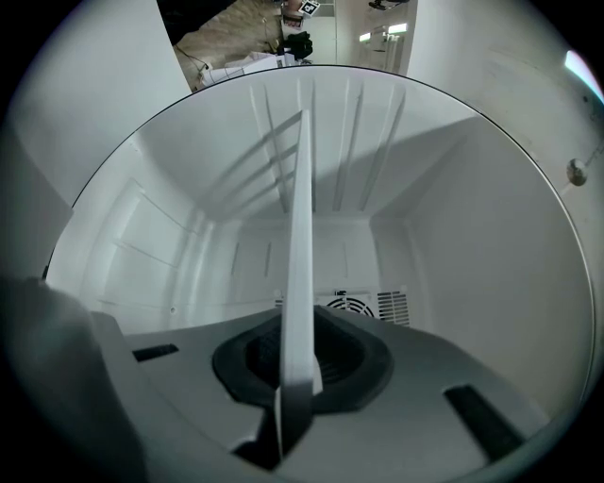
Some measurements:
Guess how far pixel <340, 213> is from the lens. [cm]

The camera is 23.6 cm from pixel <340, 213>.

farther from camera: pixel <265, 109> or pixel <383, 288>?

I'd go with pixel <383, 288>.

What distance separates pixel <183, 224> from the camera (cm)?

The camera is 19.0 cm from pixel <183, 224>.

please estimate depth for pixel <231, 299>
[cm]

I'd estimate 20.0 cm.

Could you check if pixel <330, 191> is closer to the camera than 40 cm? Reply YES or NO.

YES

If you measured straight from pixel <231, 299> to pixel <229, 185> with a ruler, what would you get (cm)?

Approximately 17.2 cm.

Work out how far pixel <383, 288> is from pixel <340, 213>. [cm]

13.8 cm

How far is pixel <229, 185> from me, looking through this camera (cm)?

The depth is 17.9 cm.

